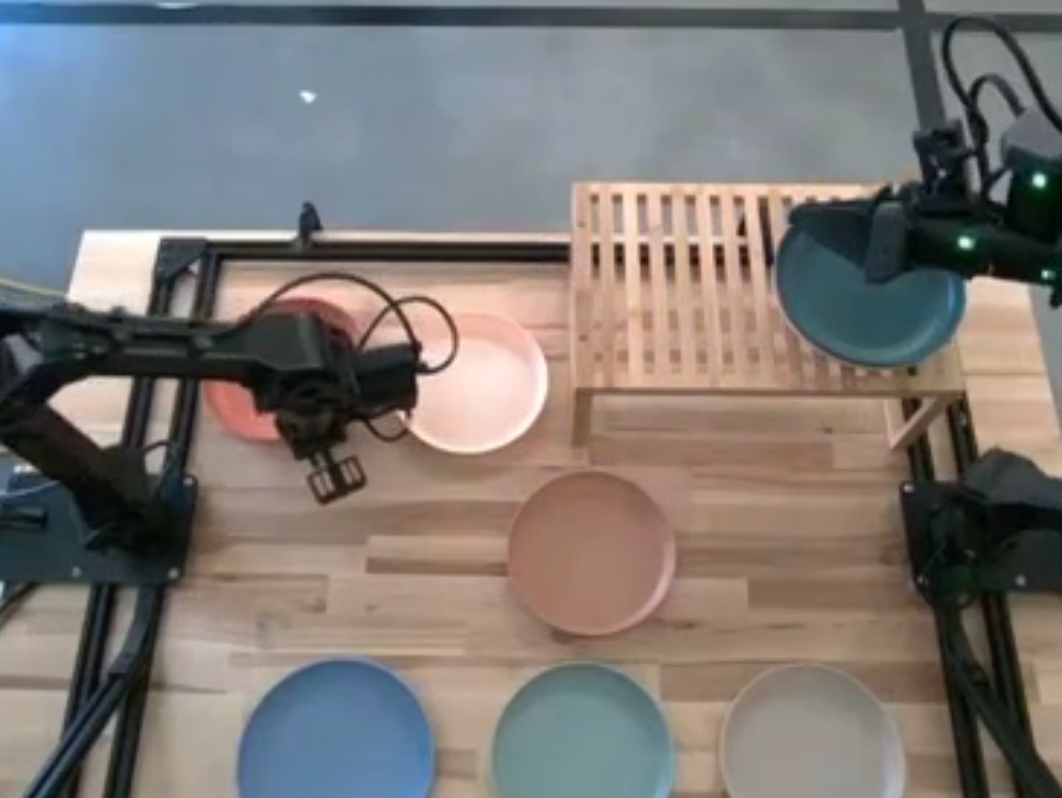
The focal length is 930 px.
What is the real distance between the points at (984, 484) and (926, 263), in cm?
30.2
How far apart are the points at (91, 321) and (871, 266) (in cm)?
57.7
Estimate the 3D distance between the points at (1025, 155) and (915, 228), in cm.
9.9
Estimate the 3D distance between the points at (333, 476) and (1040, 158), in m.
0.677
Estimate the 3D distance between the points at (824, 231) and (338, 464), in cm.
52.0
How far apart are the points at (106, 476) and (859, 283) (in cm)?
69.4
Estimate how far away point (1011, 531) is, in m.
0.902
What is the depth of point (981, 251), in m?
0.685
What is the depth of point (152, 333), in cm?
72.4
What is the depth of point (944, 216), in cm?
69.4
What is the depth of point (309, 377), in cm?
78.9
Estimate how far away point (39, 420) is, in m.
0.767
